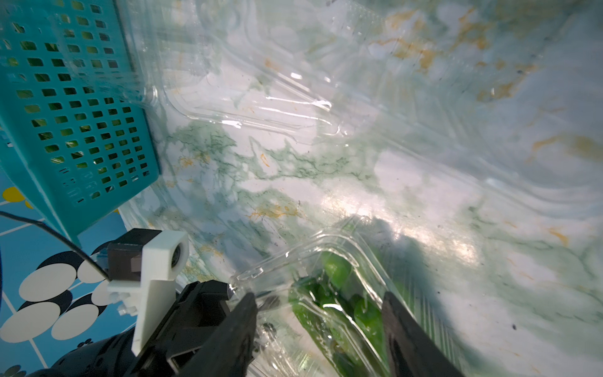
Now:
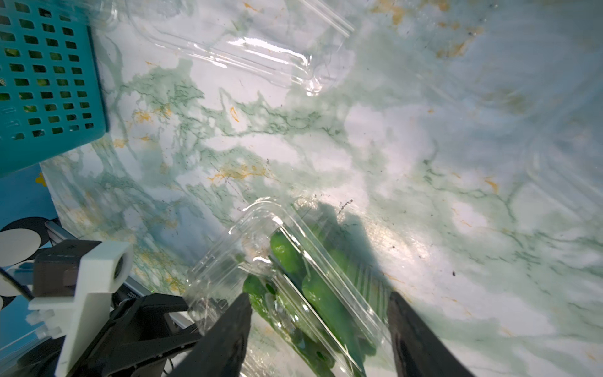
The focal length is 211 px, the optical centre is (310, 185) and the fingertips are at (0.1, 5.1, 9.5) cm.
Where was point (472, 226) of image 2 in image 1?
[535, 279]
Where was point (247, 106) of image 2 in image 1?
[275, 152]
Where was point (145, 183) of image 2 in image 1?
[194, 217]
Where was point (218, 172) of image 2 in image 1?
[255, 210]
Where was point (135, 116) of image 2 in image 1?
[180, 162]
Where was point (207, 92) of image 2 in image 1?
[239, 141]
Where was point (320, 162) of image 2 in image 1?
[352, 205]
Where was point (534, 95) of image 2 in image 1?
out of view
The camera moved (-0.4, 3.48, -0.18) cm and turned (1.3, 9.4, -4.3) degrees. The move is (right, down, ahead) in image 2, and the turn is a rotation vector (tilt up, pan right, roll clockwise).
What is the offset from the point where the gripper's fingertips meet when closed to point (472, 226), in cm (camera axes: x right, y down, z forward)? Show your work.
Same point in image 1: (535, 279)
Lens distortion: small
Without the rotation = (535, 279) rotated by (-1.3, -9.4, 4.3) degrees = (467, 285)
Parallax in y = 285 - 226 = 59 px
Pixels from centre = 285 - 185 = 100 px
Depth = (focal length * move down - pixels from centre * move ahead) / parallax = (211 * 3.48 - 100 * (-0.18)) / 59 = (734.28 - (-18)) / 59 = 752.28 / 59 = 12.8 cm
Right of the camera ≈ 9.8 cm
Down from the camera ≈ 2.3 cm
Offset = (right, down, depth) - fingertips = (9.8, 2.3, 12.8) - (0.1, 5.1, 9.5) = (9.7, -2.8, 3.3) cm
Between the fingers? no
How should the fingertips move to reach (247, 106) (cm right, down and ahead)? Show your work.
Same point in image 1: (275, 152)
Lens distortion: small
Without the rotation = (275, 152) rotated by (-1.3, -9.4, 4.3) degrees = (241, 152)
Parallax in y = 152 - 106 = 46 px
Pixels from centre = 152 - 185 = -33 px
Depth = (focal length * move down - pixels from centre * move ahead) / parallax = (211 * 3.48 - (-33) * (-0.18)) / 46 = (734.28 - 5.94) / 46 = 728.34 / 46 = 15.8 cm
Right of the camera ≈ -4.8 cm
Down from the camera ≈ -5.5 cm
Offset = (right, down, depth) - fingertips = (-4.8, -5.5, 15.8) - (0.1, 5.1, 9.5) = (-4.9, -10.6, 6.3) cm
Between the fingers? no
